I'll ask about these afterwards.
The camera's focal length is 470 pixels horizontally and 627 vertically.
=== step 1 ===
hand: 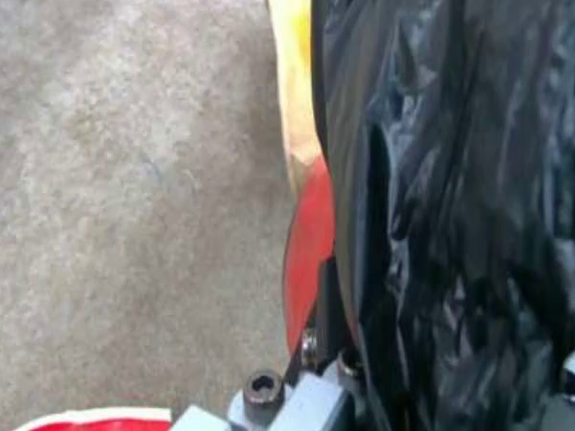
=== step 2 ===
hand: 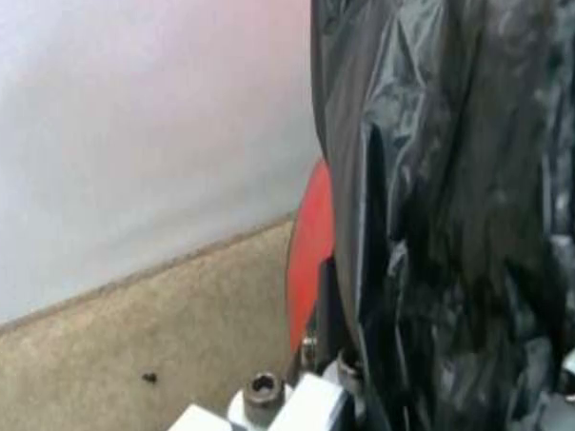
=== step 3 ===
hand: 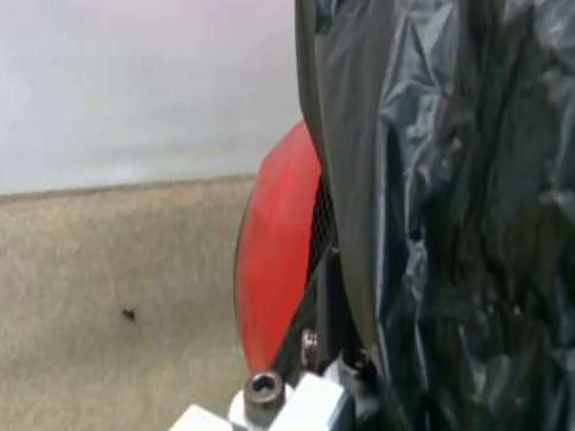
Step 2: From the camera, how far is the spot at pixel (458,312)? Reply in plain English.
Roughly 69 millimeters from the viewpoint.
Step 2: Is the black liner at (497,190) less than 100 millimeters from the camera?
Yes
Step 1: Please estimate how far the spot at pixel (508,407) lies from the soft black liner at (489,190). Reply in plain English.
It's about 25 millimeters.
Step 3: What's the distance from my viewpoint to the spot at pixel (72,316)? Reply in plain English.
Maybe 432 millimeters.
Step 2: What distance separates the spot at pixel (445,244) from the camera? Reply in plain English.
Approximately 71 millimeters.
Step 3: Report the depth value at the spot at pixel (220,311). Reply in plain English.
The camera is 474 millimeters from the spot at pixel (220,311).
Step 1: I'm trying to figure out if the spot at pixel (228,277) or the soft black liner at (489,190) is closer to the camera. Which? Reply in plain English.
The soft black liner at (489,190) is closest.
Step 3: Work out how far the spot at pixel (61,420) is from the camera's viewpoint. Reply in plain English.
That's 398 millimeters.
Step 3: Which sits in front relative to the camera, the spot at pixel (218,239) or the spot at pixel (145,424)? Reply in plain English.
the spot at pixel (145,424)
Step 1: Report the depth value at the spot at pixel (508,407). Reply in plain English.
It's 66 millimeters away.
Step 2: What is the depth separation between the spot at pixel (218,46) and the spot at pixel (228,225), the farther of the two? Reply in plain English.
Depth difference is 133 millimeters.
